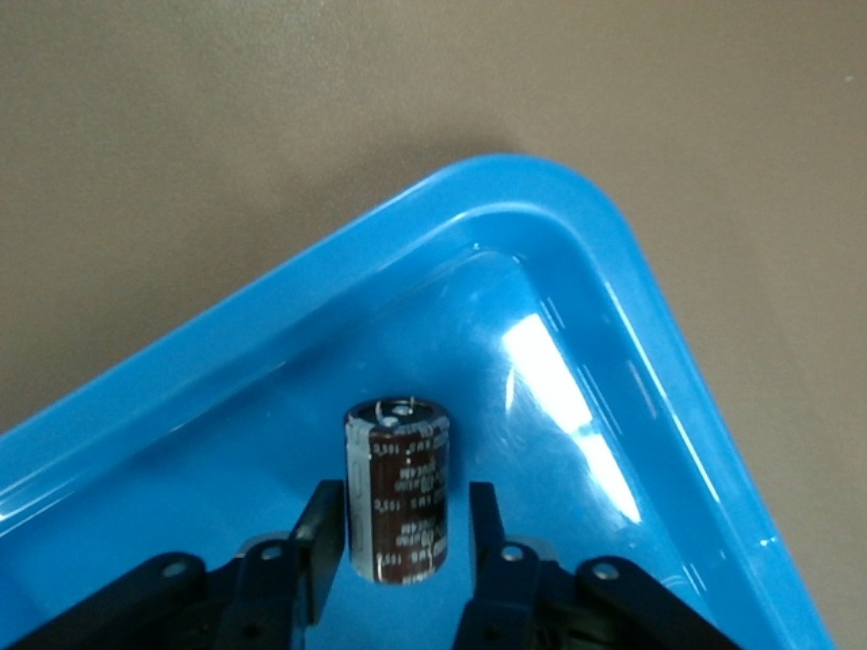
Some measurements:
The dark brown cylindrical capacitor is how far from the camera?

About 142 mm.

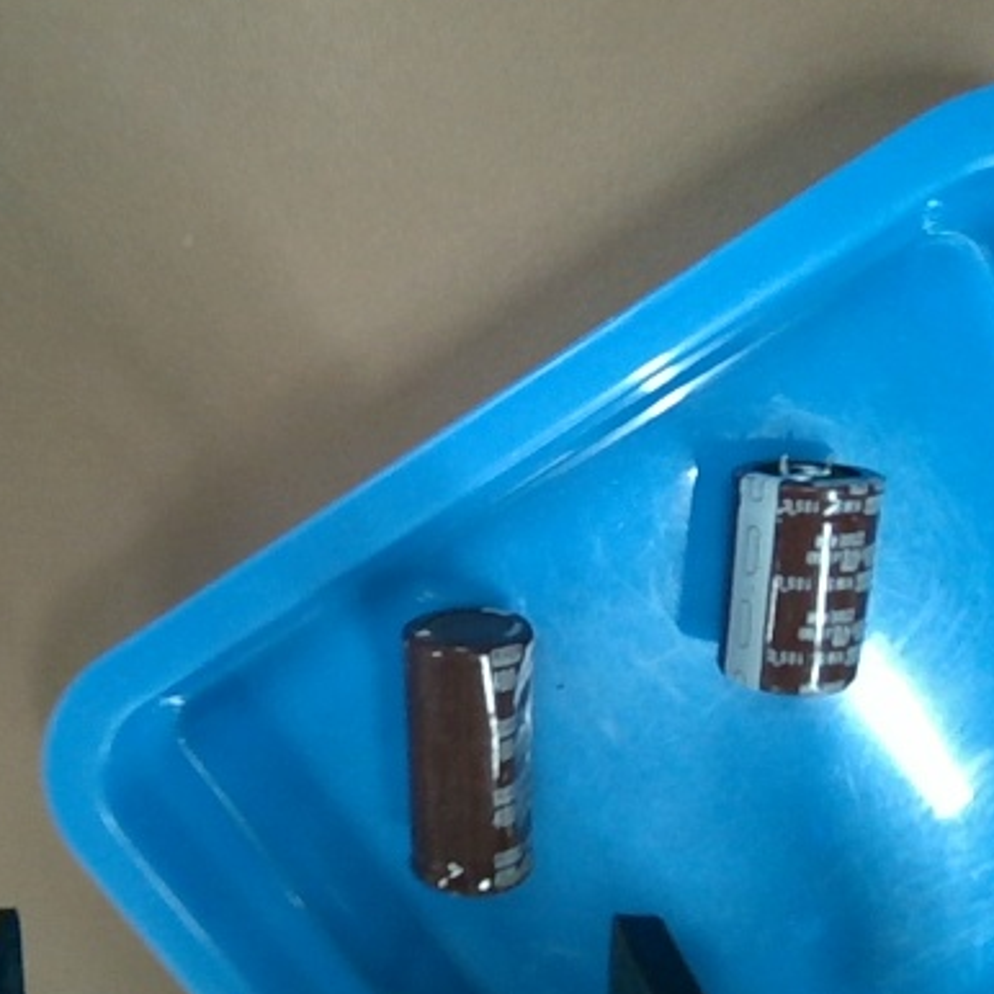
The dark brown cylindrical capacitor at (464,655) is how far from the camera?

About 212 mm.

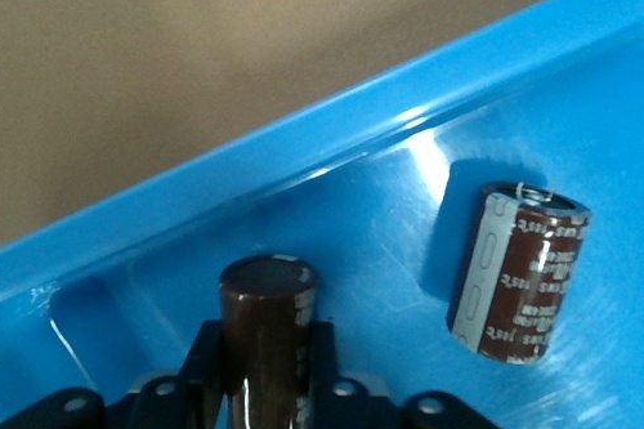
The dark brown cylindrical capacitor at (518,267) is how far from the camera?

About 134 mm.

